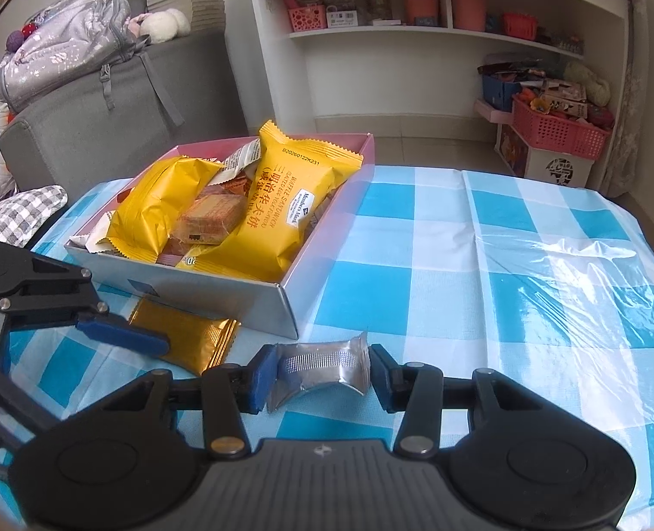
In this image, the depth of the silver packet located at [319, 367] is roughly 140 millimeters.
Between the snack box located at [220, 292] and point [46, 253], the one lying at greater depth is point [46, 253].
The distance between the lens and the gold foil bar located at [186, 333] is 185 millimeters.
The range from the camera to point [208, 243] is 207 millimeters.
